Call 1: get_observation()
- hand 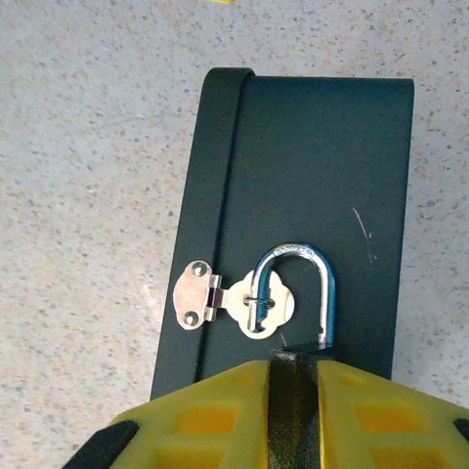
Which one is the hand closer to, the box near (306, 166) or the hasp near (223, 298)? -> The hasp.
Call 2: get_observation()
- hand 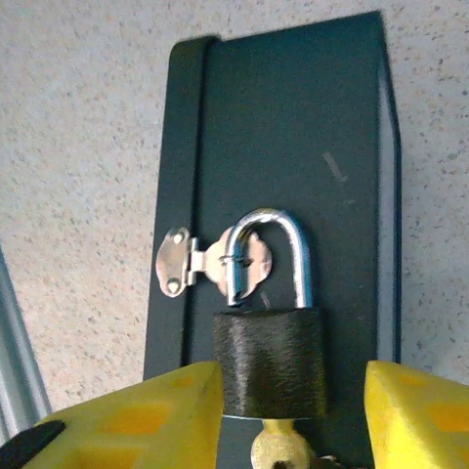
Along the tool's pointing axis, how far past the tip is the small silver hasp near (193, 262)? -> Approx. 3.8 centimetres.
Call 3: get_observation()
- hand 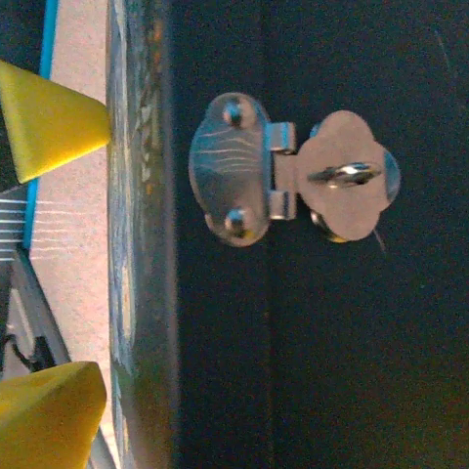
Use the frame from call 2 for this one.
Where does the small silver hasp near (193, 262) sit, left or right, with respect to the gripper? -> Left.
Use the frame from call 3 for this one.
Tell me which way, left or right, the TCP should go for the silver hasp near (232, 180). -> Left.
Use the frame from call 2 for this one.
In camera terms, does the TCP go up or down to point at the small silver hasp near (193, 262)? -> Up.
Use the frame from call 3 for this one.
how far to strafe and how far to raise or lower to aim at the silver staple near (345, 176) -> 0.9 centimetres to the right, 5.2 centimetres up.
